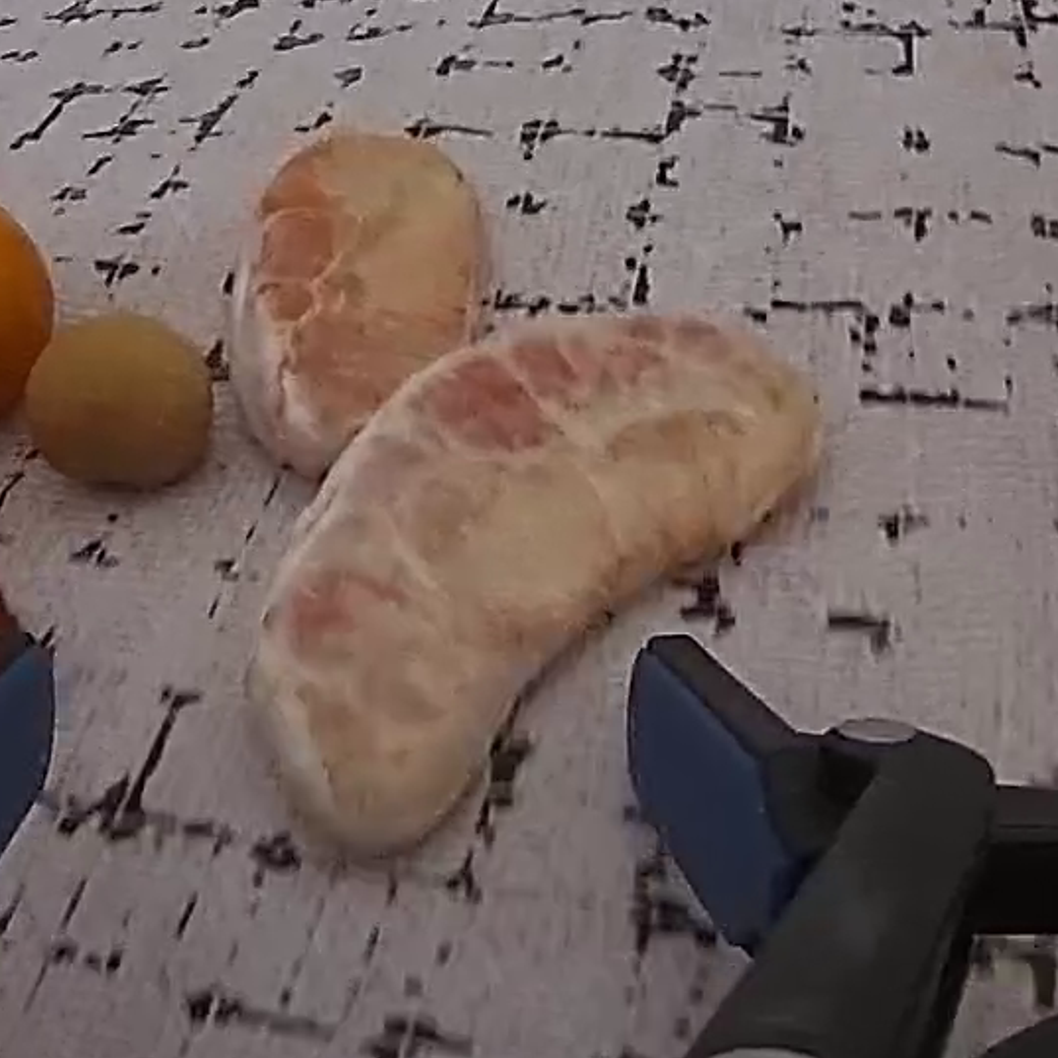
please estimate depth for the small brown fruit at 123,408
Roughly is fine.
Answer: Close to 21 centimetres.
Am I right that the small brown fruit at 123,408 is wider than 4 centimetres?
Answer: No
